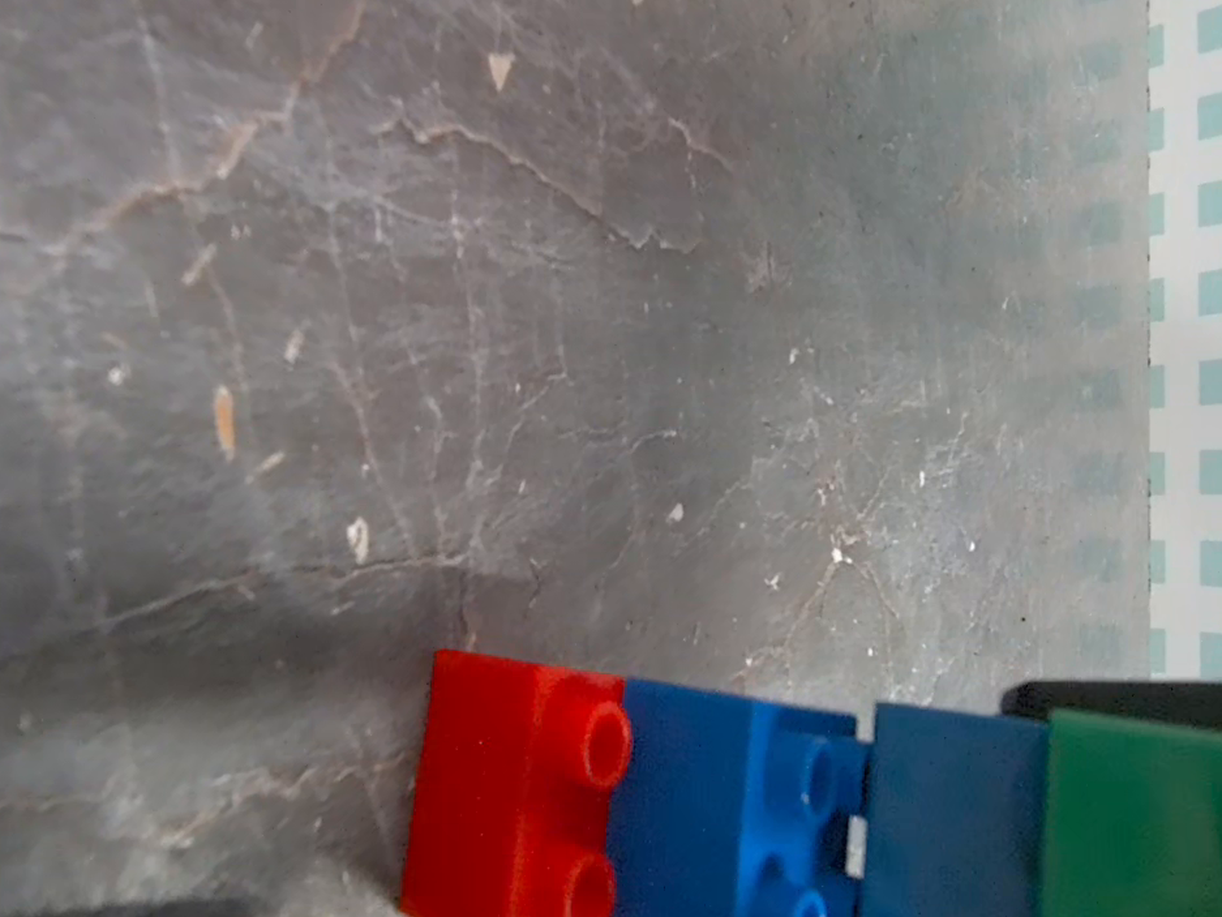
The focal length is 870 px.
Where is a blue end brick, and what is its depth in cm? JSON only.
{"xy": [741, 795], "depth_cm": 9.9}
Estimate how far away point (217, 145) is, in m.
0.094
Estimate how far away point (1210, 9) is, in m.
0.636
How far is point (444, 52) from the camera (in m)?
0.118
